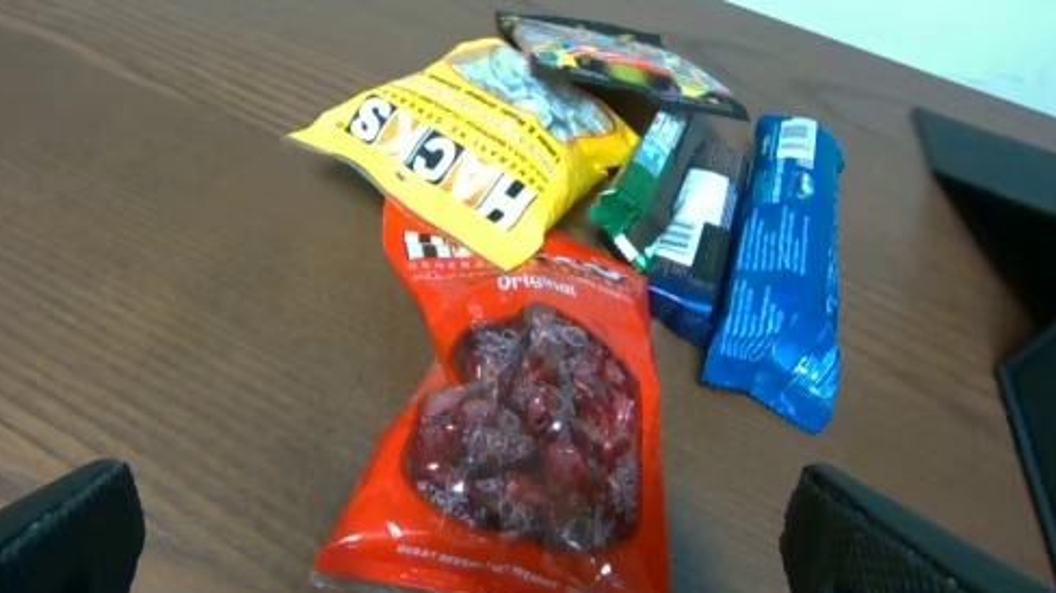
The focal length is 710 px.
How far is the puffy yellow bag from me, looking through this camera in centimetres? 28.9
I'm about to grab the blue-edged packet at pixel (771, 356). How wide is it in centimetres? 4.2
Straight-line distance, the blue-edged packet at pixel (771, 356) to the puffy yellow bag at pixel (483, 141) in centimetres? 14.2
